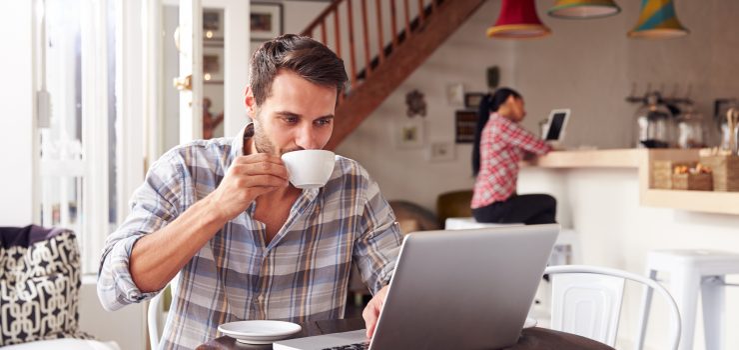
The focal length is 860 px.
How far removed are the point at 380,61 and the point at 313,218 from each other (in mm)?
5723

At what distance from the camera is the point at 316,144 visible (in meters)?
1.54

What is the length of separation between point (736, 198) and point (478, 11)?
16.9ft

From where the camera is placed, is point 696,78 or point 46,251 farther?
point 696,78

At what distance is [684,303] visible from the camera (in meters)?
3.12

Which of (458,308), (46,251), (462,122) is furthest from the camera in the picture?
(462,122)

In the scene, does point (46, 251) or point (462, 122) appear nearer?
point (46, 251)

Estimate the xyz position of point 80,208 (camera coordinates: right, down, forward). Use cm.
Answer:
(-121, 14, 358)

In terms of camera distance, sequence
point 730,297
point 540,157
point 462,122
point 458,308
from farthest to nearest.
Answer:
point 462,122 → point 540,157 → point 730,297 → point 458,308

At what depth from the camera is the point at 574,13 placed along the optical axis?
524cm

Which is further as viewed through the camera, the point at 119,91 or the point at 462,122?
the point at 462,122

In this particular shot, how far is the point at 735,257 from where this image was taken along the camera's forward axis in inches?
127

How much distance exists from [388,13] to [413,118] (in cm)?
101

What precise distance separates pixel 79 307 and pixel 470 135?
5.32 m

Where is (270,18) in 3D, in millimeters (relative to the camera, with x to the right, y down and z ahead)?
(-884, -1390, 7629)

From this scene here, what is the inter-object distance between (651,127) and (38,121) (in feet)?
10.5

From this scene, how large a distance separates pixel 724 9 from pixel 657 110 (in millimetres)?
1463

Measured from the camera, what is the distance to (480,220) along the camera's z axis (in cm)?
526

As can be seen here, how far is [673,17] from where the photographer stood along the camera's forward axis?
5.17 meters

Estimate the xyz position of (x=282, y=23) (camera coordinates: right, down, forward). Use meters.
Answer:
(-0.78, -1.35, 7.68)

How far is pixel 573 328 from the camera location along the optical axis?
7.02ft

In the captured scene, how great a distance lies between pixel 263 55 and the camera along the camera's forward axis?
1.63 meters

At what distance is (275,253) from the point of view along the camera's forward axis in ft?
5.38
